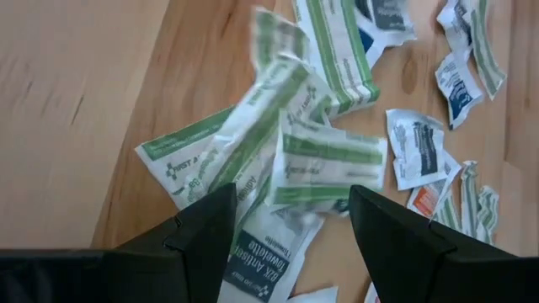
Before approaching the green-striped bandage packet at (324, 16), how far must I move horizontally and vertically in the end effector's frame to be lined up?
In the gripper's frame, pointing the fingers straight at the green-striped bandage packet at (324, 16) calls for a shift of 17mm right and 74mm up.
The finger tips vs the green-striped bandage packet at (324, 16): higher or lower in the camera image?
In the camera image, the finger tips appear lower than the green-striped bandage packet at (324, 16).
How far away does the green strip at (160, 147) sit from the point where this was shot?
The camera is 100mm from the green strip at (160, 147).
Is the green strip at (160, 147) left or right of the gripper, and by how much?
From here, 51mm left.
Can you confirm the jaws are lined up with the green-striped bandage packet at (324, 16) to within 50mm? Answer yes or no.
No.
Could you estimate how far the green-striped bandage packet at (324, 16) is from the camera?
About 141mm.
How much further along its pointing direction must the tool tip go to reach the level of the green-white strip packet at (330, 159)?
Roughly 31mm.
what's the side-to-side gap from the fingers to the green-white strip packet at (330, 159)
Roughly 19mm right.
